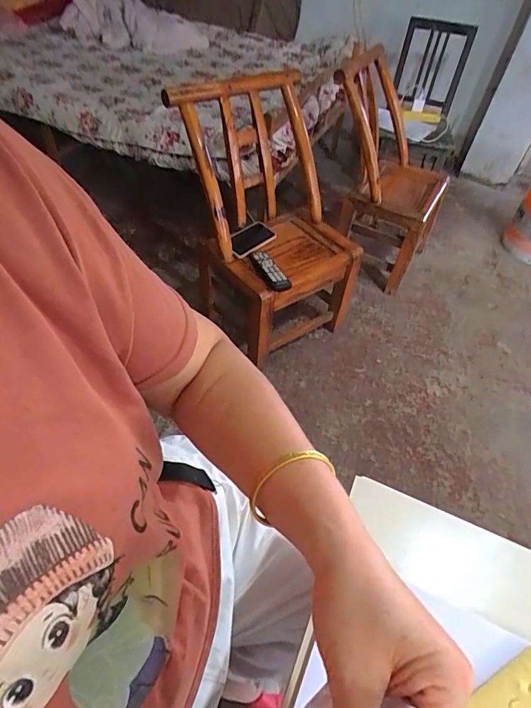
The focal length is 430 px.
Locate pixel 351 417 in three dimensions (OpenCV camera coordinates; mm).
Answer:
(256, 187, 1276)

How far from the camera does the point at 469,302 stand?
1.610 m

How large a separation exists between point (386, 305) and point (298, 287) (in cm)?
57.3

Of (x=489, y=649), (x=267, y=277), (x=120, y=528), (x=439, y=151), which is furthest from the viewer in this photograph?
(x=439, y=151)

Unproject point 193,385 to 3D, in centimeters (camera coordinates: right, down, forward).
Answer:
(-6.2, 2.7, 36.8)

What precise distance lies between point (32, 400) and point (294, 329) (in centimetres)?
126.3

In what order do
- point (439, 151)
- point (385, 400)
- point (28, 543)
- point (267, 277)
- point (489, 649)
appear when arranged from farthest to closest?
point (439, 151)
point (385, 400)
point (267, 277)
point (489, 649)
point (28, 543)

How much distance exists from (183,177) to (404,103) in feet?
3.333

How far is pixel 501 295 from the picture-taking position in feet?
5.196

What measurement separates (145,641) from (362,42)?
1.932 metres

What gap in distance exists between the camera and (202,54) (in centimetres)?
189.8

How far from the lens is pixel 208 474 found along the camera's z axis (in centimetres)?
53.8

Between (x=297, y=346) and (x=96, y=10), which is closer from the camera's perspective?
(x=297, y=346)

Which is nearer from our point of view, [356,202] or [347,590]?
[347,590]

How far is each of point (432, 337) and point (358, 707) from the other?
1.398 metres

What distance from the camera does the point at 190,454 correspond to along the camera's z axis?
1.848 ft

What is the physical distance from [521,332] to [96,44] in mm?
2081

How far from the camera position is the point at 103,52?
184.6 centimetres

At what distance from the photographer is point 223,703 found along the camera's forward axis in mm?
829

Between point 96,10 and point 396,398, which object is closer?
point 396,398

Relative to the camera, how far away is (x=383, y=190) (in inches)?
53.38

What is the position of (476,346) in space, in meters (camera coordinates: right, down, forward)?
(0.725, -0.025, 1.480)

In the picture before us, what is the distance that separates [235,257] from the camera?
3.800 ft
